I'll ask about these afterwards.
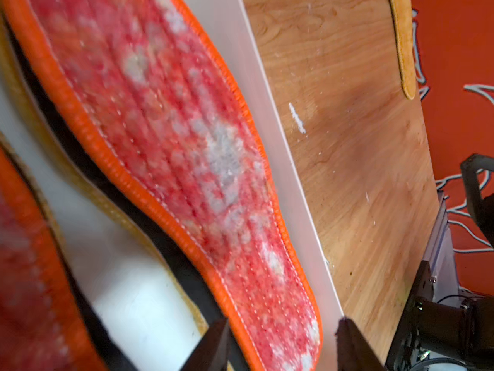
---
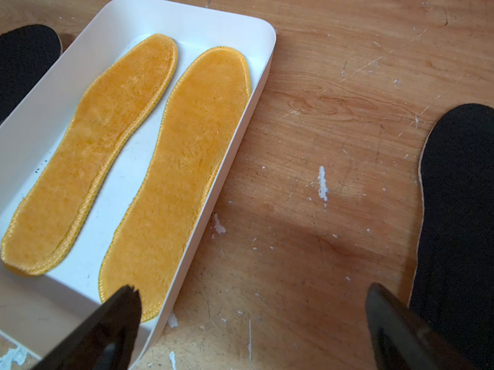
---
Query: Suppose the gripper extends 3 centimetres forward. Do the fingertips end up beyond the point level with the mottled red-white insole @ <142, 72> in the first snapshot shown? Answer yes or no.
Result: No.
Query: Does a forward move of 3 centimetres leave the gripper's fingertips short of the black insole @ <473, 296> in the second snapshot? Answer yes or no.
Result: Yes.
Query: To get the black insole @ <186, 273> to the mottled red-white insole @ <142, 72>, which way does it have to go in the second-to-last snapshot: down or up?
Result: up
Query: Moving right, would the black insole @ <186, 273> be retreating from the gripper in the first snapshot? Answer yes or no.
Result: No.
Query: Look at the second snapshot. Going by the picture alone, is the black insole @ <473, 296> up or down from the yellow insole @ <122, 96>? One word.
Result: down
